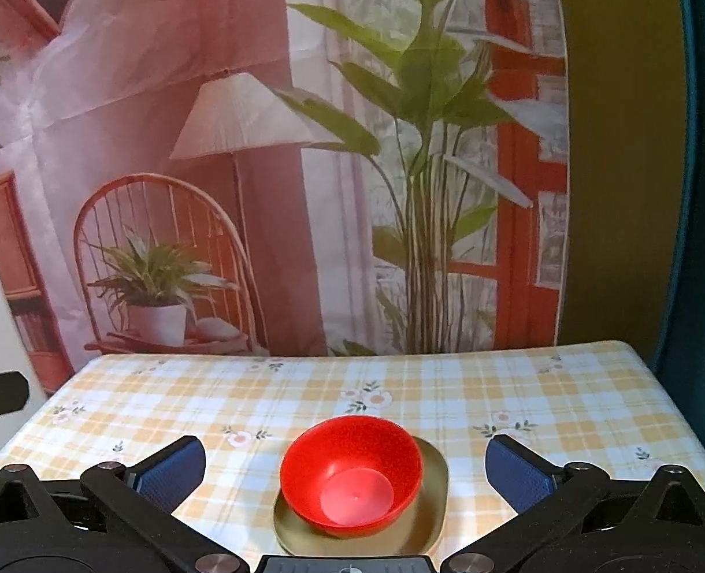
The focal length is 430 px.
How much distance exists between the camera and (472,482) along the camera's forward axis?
0.384 m

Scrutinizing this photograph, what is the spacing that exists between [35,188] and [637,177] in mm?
1119

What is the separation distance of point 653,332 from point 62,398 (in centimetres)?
105.8

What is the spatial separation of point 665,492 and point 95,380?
76.6cm

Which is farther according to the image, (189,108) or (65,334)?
(65,334)

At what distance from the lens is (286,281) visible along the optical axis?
0.704 m

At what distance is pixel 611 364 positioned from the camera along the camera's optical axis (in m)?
0.537

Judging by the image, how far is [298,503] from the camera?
1.035ft

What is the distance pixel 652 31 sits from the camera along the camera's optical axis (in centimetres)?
48.3

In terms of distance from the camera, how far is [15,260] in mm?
787

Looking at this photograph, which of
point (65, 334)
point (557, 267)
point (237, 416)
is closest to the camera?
point (237, 416)

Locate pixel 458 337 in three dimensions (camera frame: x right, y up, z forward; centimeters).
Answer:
(16.9, -7.9, 67.4)

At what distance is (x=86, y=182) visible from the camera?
68.8 cm

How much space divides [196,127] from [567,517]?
0.691m

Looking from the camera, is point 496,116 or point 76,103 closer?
point 496,116

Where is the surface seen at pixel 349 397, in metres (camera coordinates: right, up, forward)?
(-0.003, -0.142, 0.542)

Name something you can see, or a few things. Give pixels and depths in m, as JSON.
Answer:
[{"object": "plate", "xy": [431, 502], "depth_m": 0.336}, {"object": "bowl", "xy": [351, 476], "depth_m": 0.366}]

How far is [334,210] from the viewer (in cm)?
64.2
